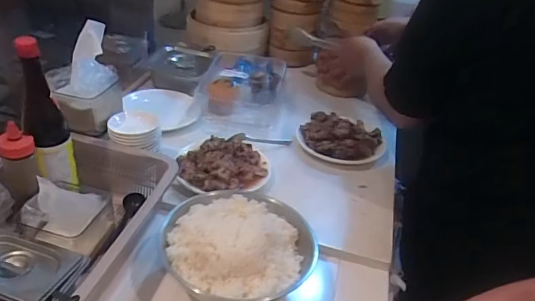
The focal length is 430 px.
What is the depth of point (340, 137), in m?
0.963
